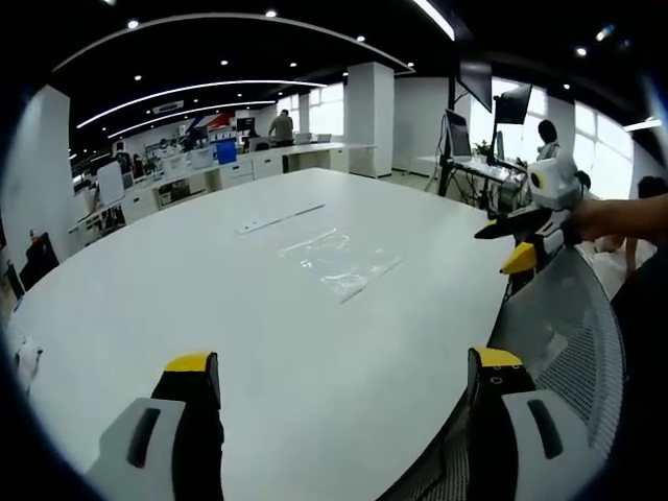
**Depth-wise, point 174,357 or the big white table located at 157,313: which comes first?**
point 174,357

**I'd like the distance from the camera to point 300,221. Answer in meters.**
0.616 m

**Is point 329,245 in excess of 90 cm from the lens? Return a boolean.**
false

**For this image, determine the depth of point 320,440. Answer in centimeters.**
16.1 cm

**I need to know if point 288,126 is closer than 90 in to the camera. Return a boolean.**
false

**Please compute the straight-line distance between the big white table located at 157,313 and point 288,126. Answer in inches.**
164.1 in

